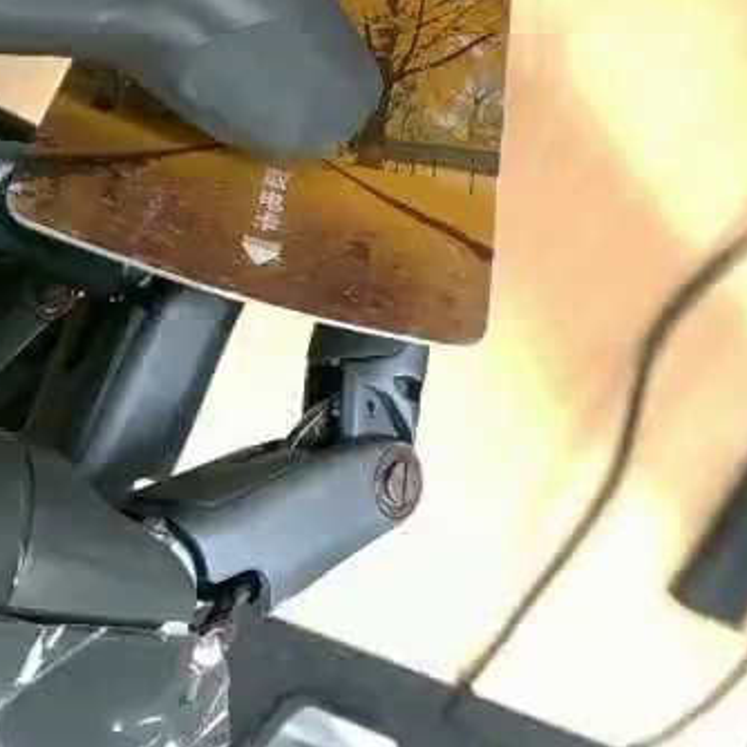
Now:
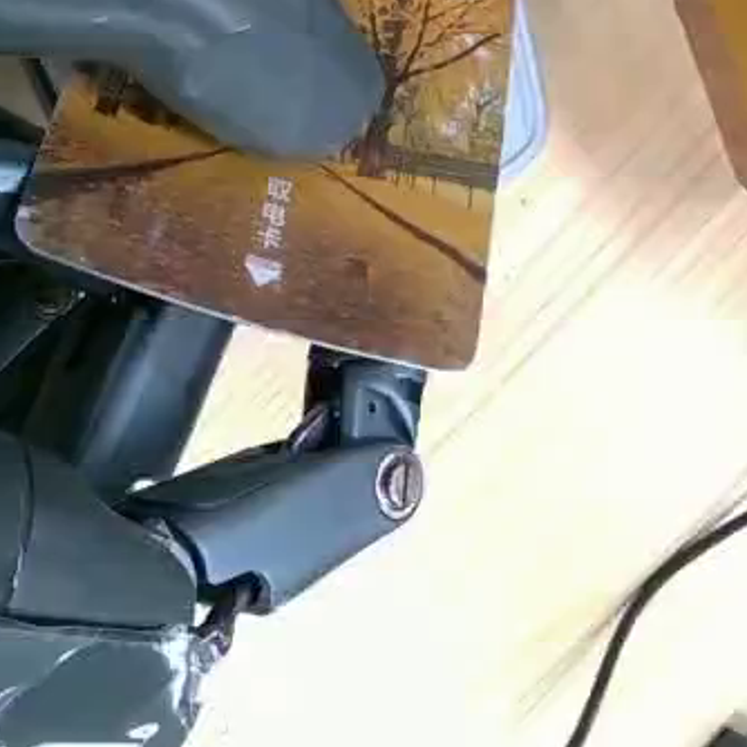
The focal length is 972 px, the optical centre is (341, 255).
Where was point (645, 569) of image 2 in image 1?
[650, 314]
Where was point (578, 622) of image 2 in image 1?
[596, 372]
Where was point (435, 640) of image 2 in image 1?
[474, 391]
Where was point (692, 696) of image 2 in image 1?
[717, 434]
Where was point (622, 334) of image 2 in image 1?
[605, 70]
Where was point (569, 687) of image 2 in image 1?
[603, 431]
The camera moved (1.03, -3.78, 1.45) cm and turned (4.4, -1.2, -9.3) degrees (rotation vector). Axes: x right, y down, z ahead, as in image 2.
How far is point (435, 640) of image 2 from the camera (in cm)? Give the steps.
Match in image 1: (474, 391)
Lens distortion: small
Without the rotation = (474, 391) rotated by (-4.4, 1.2, 9.3) degrees = (467, 490)
Shift in y = 490 − 640 = -150 px
Pixels from centre = 490 − 255 = 235 px
Depth = (focal length × move down − pixels from centre × move ahead) ÷ shift = (972 × (-3.78) − 235 × 1.45) ÷ (-150) = (-3674.16 − 340.75) ÷ (-150) = -4014.91 ÷ (-150) = 26.8 cm
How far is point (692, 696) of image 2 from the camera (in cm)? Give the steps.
Match in image 1: (717, 434)
Lens distortion: small
Without the rotation = (717, 434) rotated by (-4.4, 1.2, 9.3) degrees = (707, 576)
Shift in y = 576 − 696 = -120 px
Pixels from centre = 576 − 255 = 321 px
Depth = (focal length × move down − pixels from centre × move ahead) ÷ shift = (972 × (-3.78) − 321 × 1.45) ÷ (-120) = (-3674.16 − 465.45) ÷ (-120) = -4139.61 ÷ (-120) = 34.5 cm
